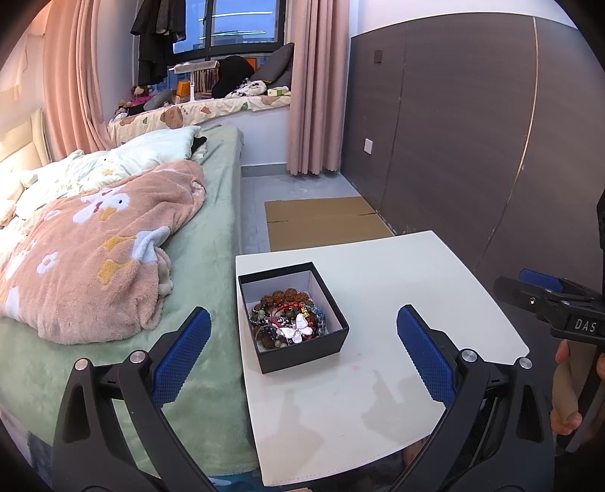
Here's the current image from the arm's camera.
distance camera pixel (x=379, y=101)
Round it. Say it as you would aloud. forty-six inches
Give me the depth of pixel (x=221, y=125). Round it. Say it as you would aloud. fifty-seven inches
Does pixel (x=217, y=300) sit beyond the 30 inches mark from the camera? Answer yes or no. no
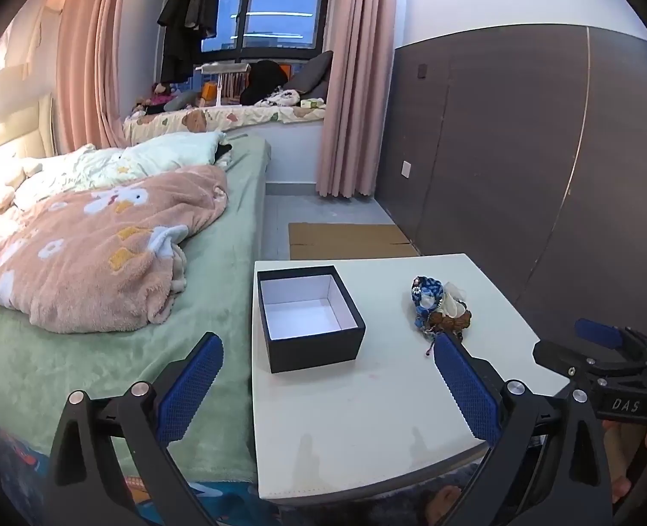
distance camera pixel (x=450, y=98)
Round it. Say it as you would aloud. thirty-eight inches
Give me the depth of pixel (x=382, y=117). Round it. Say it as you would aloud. sixty-two inches
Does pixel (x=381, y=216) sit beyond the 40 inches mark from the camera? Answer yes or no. yes
